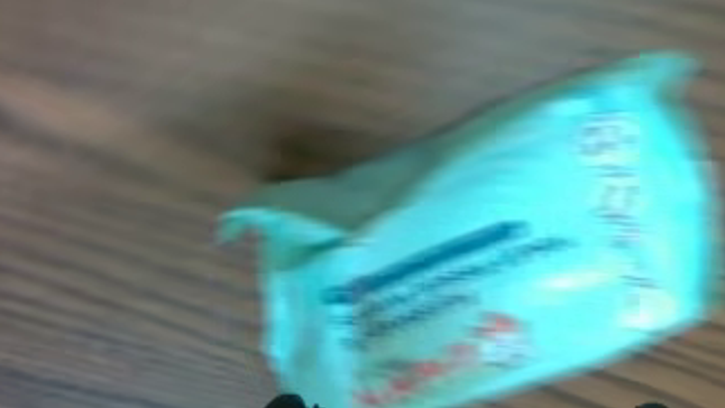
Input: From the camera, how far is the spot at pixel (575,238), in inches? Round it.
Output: 7 in
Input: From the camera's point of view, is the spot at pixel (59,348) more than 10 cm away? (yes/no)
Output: Yes
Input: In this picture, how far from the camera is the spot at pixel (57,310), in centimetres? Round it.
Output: 20 cm
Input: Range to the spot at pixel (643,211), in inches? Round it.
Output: 7 in
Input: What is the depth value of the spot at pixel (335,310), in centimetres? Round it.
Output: 17 cm
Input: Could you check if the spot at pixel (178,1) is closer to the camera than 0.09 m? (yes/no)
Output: No
